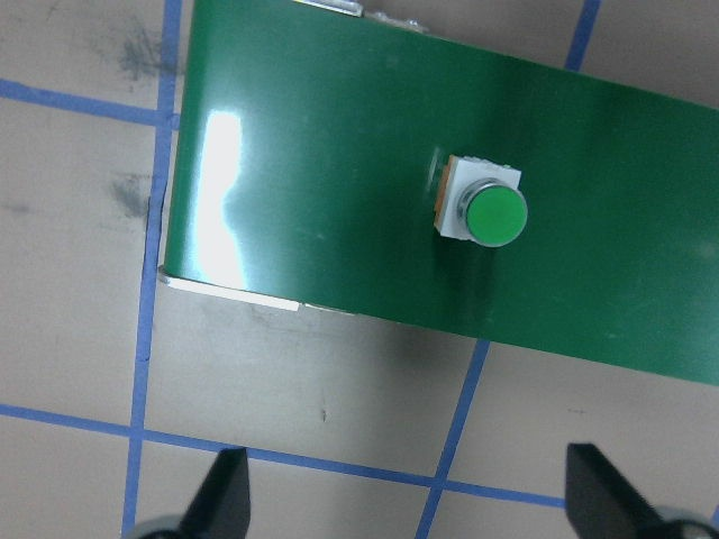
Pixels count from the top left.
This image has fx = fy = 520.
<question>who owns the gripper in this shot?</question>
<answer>Can't tell from the photo who owns it.</answer>
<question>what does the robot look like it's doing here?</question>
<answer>It seems to be moving in over the surface, maybe to press or grab something, but one frame doesn't confirm which.</answer>
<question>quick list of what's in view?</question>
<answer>green panel, small block with a round green top, tiled surface with blue lines, two dark gripper fingers</answer>
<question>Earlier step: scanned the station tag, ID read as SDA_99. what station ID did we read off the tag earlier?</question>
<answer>SDA_99</answer>
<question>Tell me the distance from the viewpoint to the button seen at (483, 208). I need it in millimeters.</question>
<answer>242</answer>
